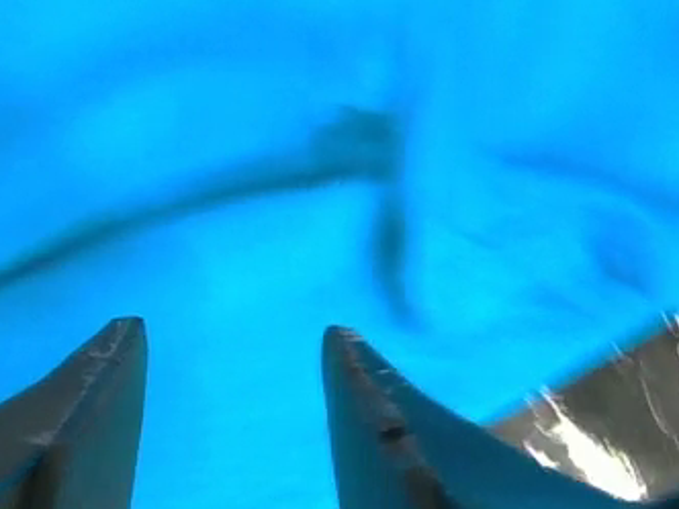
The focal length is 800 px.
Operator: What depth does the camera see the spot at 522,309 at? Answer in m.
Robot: 0.254 m
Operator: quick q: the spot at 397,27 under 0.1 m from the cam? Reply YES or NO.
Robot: NO
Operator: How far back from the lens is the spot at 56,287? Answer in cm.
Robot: 19.5 cm
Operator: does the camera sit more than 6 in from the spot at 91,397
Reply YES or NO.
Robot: NO
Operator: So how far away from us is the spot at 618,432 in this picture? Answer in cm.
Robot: 28.7 cm
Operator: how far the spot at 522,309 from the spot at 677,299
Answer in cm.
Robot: 5.0 cm
